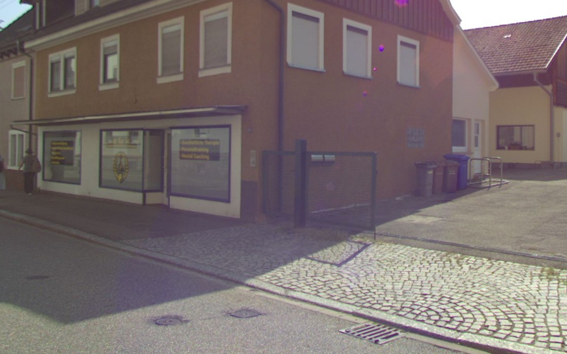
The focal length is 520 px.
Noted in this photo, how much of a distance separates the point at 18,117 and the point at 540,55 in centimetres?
2312

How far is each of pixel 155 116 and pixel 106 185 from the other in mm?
5199

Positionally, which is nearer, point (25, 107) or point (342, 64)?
point (342, 64)

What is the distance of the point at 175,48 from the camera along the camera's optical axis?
13.4 m

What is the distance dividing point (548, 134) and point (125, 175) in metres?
19.9

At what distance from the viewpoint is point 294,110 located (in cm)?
1177

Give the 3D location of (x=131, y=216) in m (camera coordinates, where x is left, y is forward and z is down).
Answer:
(3.68, 13.36, 0.92)

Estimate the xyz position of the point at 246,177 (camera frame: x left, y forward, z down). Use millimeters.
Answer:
(763, 11370, -7)

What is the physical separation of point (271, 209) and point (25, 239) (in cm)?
480

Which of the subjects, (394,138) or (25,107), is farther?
(25,107)

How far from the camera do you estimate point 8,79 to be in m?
22.4

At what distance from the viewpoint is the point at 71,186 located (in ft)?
58.6

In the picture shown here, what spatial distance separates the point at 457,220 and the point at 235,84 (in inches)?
218

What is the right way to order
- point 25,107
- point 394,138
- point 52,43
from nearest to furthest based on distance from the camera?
point 394,138 → point 52,43 → point 25,107

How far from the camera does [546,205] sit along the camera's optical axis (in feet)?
40.6

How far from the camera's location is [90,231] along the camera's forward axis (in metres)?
11.3

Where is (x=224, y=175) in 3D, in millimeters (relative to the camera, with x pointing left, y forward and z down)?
(1296, 11963, -50)

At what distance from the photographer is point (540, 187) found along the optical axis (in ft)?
54.0

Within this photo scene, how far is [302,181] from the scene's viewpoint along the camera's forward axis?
12020mm

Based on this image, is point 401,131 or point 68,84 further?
point 68,84

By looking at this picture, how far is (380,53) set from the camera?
45.5 ft

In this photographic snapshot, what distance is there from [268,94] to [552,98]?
18.8m

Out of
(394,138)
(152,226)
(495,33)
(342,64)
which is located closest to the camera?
(152,226)
